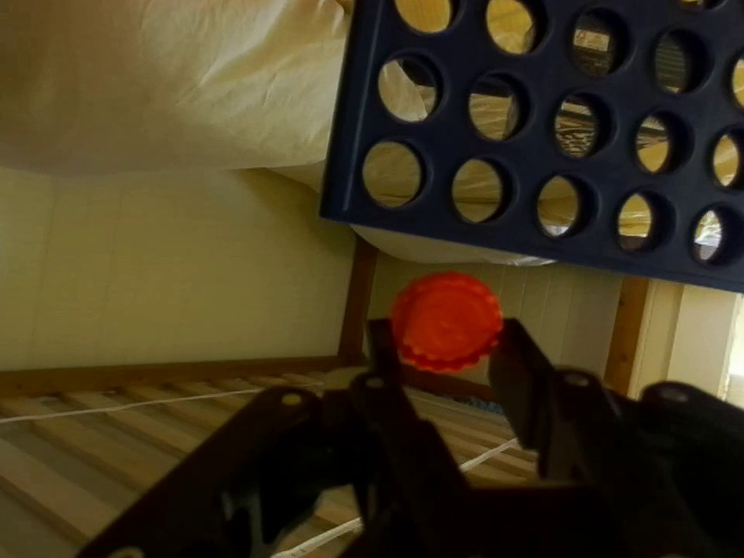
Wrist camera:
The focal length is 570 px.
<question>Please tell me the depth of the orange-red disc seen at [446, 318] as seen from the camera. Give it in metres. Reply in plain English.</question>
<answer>From where the picture was taken, the orange-red disc seen at [446, 318] is about 0.158 metres away.</answer>
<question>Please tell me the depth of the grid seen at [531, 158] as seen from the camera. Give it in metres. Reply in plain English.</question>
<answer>From where the picture was taken, the grid seen at [531, 158] is about 0.217 metres away.</answer>
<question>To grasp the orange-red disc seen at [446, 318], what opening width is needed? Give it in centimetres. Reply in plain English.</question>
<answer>The orange-red disc seen at [446, 318] is roughly 3.1 centimetres across.</answer>
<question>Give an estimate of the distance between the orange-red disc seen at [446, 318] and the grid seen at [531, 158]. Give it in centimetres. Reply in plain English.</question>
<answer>Taking depth into account, the orange-red disc seen at [446, 318] and the grid seen at [531, 158] are 9.3 centimetres apart.</answer>
